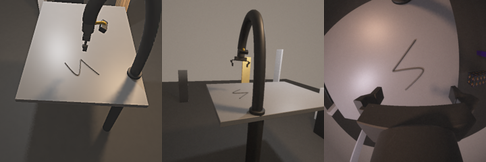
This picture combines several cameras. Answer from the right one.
How far is the point at column 466, row 24 from where the picture was taken?
[A] 5.029 m
[B] 0.800 m
[C] 1.477 m
[D] 2.725 m
Answer: [B]
Taking depth into account, what's the distance between the point at column 479, row 53 and the point at column 389, row 59?
[A] 4.243 m
[B] 2.625 m
[C] 1.624 m
Answer: [C]
Estimate the distance between the camera and the point at column 479, row 53.
[A] 0.890 m
[B] 1.744 m
Answer: [A]
